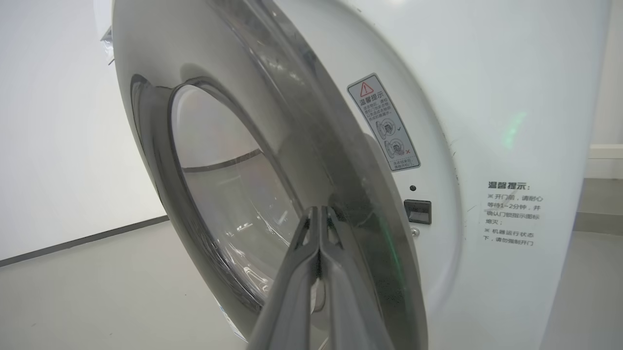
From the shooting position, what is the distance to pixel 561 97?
12.2cm

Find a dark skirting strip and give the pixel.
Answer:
[82, 241]

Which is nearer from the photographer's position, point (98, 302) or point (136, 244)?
point (98, 302)

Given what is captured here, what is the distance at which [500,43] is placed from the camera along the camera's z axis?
13.0cm

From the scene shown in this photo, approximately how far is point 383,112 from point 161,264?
127.5 cm

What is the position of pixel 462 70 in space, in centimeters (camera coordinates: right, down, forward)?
(9.5, -6.4, 14.5)

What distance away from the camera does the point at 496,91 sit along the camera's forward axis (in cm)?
13.8

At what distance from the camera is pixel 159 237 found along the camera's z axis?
4.446 ft

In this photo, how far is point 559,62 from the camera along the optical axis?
0.12m

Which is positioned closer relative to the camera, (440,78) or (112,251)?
(440,78)

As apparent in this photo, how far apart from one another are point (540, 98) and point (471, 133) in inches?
1.51

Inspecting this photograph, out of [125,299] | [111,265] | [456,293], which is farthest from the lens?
[111,265]

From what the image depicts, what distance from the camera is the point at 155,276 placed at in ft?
3.40

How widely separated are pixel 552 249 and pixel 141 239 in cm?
170.1

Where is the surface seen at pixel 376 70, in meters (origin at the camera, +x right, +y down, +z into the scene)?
(0.053, -0.080, 0.186)

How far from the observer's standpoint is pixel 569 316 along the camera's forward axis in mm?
521

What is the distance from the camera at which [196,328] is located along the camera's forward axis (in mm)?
734

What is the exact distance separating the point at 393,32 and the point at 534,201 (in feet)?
0.47

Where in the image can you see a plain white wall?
[48, 136]
